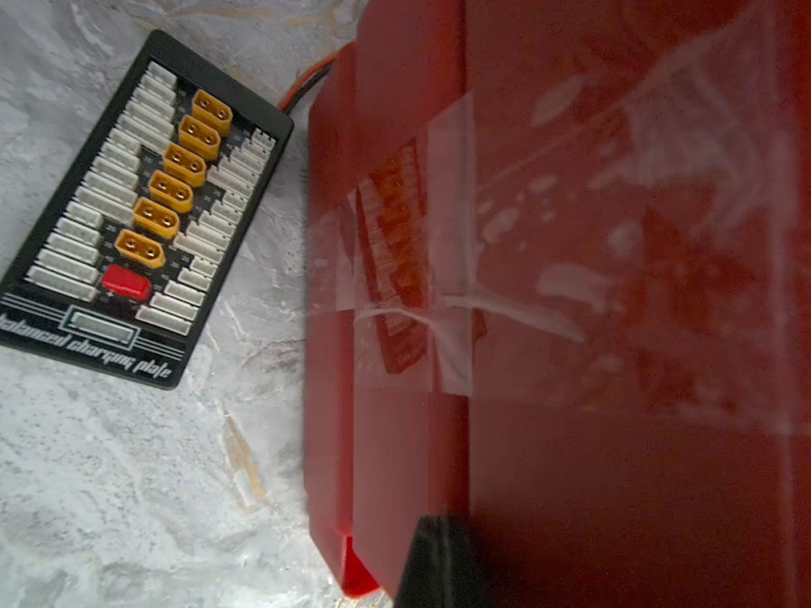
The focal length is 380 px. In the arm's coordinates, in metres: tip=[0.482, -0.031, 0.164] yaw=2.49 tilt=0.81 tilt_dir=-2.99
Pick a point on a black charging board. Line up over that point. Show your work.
Black charging board: at (137, 212)
Spot straight below the gripper: (414, 519)
Offset right in the picture ≈ -0.071 m
Offset up in the picture ≈ 0.101 m
Picture right, in the arm's axes = (cos(yaw), sin(yaw)) = (cos(2.49), sin(2.49)) = (-0.795, 0.606)
Picture up, in the arm's axes = (-sin(yaw), cos(yaw)) = (-0.606, -0.795)
Move = offset right × picture right + offset up × picture up = -0.071 × (-0.795, 0.606) + 0.101 × (-0.606, -0.795) = (-0.005, -0.123) m
Goal = tip + move = (0.482, -0.031) + (-0.005, -0.123) = (0.477, -0.154) m
Distance to move = √((-0.005)² + (-0.123)²) = 0.123 m
Lined up already (within 0.02 m)? 0.123 ≥ 0.02, so no
